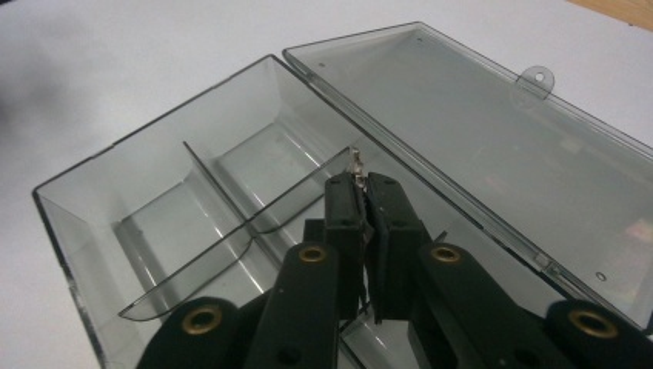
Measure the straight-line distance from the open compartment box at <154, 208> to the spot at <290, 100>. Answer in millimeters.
About 96mm.

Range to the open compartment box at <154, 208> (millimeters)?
About 180mm.

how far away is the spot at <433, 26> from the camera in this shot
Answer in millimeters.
About 244mm.

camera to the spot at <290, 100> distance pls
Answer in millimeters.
About 195mm.

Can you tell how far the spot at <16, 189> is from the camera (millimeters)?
About 192mm.

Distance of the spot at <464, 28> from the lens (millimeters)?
About 241mm.

